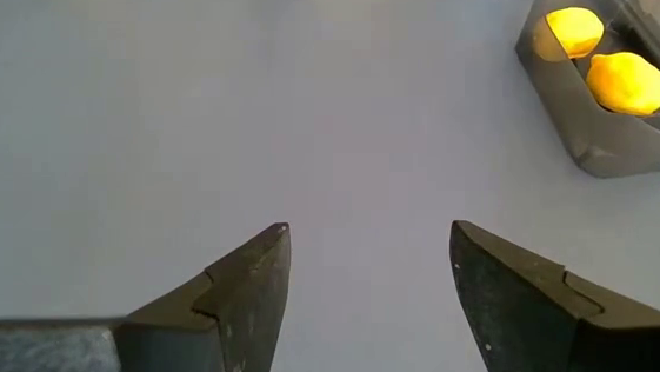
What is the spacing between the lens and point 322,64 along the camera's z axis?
0.399 meters

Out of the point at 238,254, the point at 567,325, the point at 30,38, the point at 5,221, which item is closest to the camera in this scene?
the point at 567,325

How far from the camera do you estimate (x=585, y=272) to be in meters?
0.305

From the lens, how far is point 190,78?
0.389 m

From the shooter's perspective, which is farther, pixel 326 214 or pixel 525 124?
pixel 525 124

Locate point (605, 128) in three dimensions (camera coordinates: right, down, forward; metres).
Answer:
(0.225, -0.047, 0.308)

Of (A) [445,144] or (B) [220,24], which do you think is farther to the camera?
(B) [220,24]

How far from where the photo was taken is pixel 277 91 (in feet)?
1.256

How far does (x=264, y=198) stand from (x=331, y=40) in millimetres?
198

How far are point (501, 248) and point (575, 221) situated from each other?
29.5 cm

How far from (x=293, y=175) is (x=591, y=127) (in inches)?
10.19

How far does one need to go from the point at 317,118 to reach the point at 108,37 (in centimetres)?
25.4

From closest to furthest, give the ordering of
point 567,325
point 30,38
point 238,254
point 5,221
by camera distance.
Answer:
point 567,325, point 238,254, point 5,221, point 30,38

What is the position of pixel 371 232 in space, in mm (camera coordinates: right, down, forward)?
(34, 38, 318)

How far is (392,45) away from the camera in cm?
41.3

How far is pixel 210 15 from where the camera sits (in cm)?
43.0

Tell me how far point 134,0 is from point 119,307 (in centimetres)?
35.0

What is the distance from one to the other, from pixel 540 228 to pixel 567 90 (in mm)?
131

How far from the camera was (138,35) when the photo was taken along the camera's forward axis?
1.361 ft

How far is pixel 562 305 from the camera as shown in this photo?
0.062 m

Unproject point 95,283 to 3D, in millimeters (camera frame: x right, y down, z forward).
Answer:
(-182, 75, 298)

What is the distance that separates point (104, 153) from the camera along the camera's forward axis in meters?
0.349
